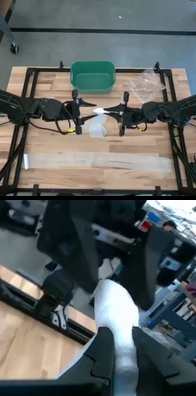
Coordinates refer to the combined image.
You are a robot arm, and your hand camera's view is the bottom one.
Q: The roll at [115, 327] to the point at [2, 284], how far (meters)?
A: 0.55 meters
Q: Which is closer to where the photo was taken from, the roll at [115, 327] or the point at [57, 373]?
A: Should be the roll at [115, 327].
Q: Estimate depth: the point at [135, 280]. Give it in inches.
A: That's 6 inches.
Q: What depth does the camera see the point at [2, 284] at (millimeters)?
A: I'd say 578 millimeters.
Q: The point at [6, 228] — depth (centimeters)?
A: The camera is 17 centimeters from the point at [6, 228].
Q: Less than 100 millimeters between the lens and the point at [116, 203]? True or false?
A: False.
